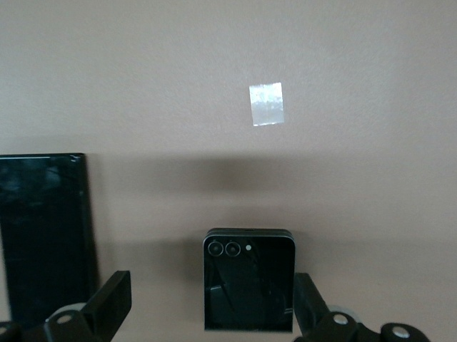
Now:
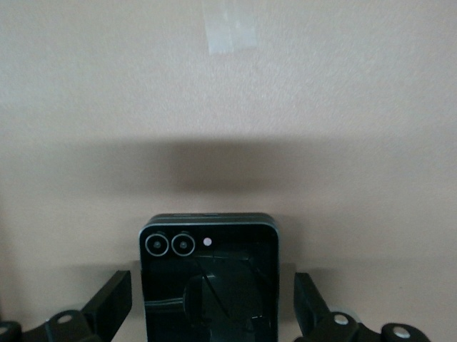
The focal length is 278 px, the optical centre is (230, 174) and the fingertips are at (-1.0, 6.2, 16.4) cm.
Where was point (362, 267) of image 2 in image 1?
[356, 258]
